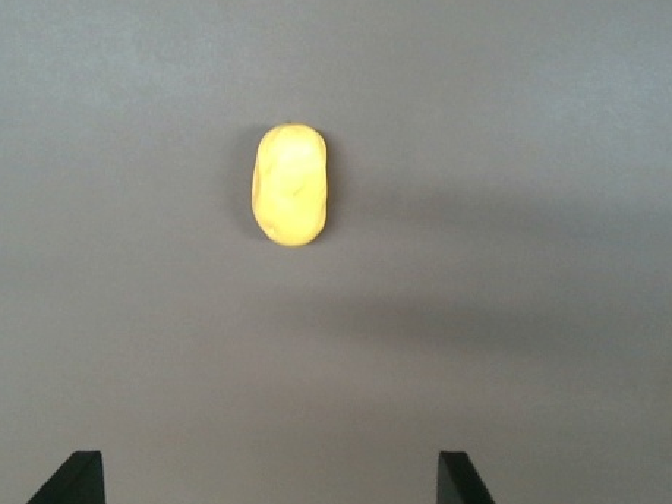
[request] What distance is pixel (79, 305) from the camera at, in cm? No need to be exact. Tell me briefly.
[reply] Roughly 48 cm from the viewpoint.
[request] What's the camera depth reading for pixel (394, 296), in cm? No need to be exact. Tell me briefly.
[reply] About 48 cm from the camera.
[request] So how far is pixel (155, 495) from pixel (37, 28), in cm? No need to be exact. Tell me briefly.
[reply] Looks like 42 cm.
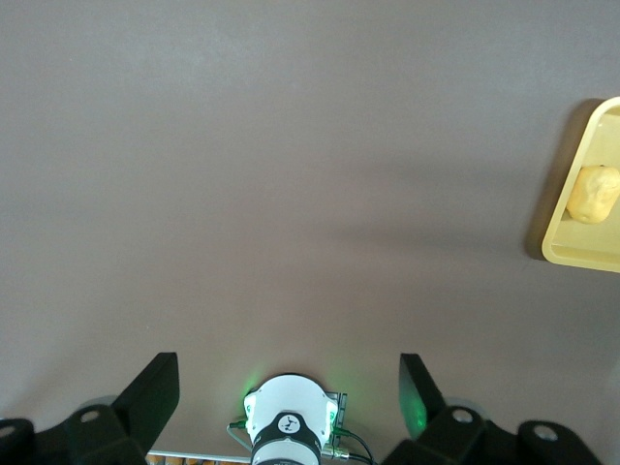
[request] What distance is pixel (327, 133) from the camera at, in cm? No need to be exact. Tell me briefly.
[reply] Roughly 58 cm from the viewpoint.
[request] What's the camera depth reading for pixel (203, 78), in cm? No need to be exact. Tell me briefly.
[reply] About 56 cm from the camera.
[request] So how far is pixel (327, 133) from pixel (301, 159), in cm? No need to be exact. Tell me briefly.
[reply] Looks like 6 cm.
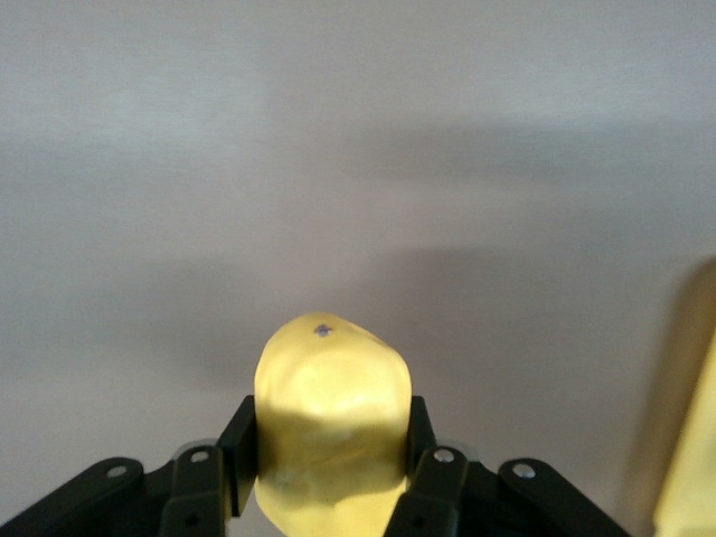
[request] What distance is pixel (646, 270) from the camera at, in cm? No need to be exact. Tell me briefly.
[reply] Roughly 28 cm from the viewpoint.
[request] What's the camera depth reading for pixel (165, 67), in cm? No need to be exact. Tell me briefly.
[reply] About 24 cm from the camera.
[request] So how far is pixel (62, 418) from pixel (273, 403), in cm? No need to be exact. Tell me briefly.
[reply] Looks like 25 cm.
